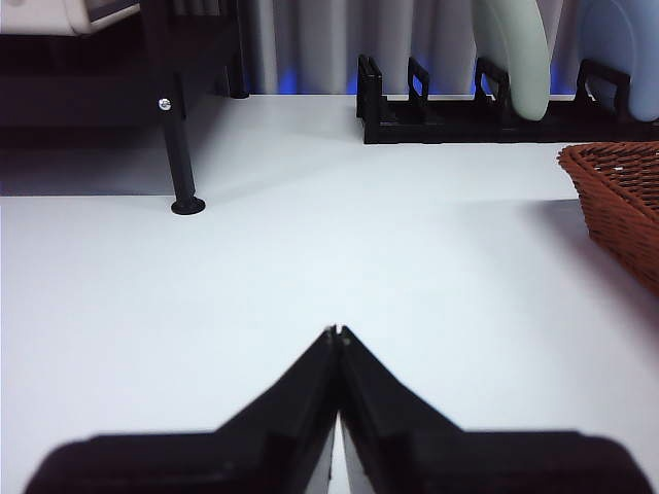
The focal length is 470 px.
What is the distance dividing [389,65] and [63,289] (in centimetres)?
59.4

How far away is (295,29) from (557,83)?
1.412ft

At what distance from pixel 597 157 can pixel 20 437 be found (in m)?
0.417

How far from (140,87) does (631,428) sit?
14.45 inches

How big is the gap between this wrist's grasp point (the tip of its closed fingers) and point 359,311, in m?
0.168

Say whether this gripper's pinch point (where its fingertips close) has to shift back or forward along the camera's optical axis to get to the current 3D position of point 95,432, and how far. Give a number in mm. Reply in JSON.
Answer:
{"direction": "forward", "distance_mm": 91}

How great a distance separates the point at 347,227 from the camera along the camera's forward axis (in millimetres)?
388

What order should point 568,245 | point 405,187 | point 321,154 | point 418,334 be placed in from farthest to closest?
point 321,154, point 405,187, point 568,245, point 418,334

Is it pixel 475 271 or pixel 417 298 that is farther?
pixel 475 271

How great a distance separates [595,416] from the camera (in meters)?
0.236

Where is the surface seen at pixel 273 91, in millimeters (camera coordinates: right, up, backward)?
(-100, 246, -734)

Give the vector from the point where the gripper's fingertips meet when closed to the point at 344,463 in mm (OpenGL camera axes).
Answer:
(3, -70, -79)

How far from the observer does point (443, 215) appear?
0.409 meters

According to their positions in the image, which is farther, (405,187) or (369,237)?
(405,187)

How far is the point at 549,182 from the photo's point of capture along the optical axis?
0.471m

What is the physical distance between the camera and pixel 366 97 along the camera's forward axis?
55.4 centimetres

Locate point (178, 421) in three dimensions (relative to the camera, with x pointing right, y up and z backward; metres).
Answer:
(-0.077, -0.085, -0.229)

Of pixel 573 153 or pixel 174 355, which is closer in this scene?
pixel 174 355

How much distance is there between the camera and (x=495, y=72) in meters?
0.560

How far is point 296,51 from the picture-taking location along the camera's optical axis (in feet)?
2.391

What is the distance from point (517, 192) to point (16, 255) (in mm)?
424

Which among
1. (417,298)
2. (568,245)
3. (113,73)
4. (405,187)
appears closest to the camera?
(417,298)

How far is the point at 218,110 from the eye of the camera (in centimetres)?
64.5

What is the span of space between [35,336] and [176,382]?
0.319 feet

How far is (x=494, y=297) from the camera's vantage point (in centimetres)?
31.5

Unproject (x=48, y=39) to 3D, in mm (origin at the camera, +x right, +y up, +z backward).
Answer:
(-209, 151, -339)

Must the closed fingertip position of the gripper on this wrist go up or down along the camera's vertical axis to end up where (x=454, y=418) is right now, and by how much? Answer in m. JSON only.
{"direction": "down", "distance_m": 0.058}
